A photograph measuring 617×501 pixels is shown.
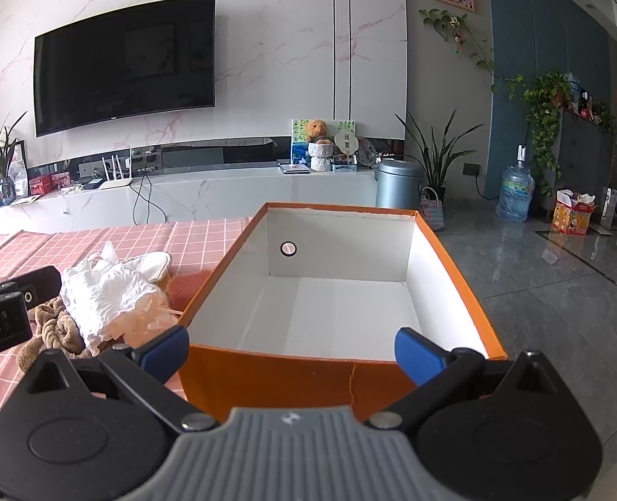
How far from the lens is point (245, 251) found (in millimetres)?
327

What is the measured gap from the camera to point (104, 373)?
0.240 ft

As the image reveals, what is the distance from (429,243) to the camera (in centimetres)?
34.2

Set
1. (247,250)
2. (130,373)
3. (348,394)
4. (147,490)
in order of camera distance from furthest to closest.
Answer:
(247,250), (348,394), (130,373), (147,490)

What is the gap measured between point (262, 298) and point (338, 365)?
24.6 centimetres

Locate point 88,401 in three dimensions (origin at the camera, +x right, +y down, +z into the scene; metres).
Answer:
(-0.049, 0.034, 0.052)

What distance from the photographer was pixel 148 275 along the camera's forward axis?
1.326 feet

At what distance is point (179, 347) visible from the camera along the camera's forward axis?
0.364 ft

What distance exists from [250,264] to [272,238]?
7.7 cm

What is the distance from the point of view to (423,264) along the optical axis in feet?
1.160

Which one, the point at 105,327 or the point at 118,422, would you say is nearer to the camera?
the point at 118,422

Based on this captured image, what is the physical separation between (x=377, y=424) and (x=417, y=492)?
2.0 cm

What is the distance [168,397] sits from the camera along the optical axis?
6.2 cm

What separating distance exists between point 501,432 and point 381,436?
1.01 inches

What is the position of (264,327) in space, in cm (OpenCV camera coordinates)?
(-4.9, 8.7, 34.9)

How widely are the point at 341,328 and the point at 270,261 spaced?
0.469ft

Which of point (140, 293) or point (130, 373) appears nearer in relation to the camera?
point (130, 373)

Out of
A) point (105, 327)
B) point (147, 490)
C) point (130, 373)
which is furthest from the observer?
point (105, 327)

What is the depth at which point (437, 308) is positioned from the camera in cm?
29.7

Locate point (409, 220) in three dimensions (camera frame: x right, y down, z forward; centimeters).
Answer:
(13.1, -3.8, 39.4)

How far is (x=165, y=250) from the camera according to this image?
547 millimetres

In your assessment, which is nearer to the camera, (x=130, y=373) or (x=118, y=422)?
(x=118, y=422)

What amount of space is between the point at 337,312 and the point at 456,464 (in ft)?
1.104
